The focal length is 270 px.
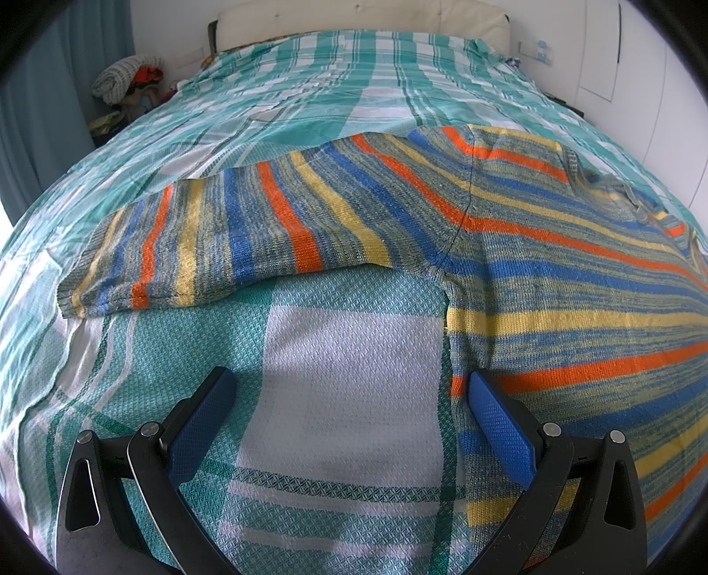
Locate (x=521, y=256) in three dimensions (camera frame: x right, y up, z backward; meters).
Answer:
(0.082, 0.018, -0.111)

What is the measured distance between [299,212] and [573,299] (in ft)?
0.465

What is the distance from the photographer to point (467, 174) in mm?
157

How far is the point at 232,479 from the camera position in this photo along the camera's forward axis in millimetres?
67

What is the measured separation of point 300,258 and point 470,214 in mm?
90

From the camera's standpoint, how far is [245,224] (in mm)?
130

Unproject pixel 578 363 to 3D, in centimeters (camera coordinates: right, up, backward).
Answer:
(9.1, -2.8, -7.8)

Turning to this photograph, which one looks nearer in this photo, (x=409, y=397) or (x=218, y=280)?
(x=409, y=397)

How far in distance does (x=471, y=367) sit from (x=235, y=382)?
0.276 ft

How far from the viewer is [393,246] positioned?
0.116 m

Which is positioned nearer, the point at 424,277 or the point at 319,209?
the point at 424,277

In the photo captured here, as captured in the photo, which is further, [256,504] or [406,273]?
[406,273]

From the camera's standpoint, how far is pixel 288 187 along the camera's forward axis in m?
0.152

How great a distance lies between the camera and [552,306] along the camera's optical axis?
0.094 m

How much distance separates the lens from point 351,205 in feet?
0.443

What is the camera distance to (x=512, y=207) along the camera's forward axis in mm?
136
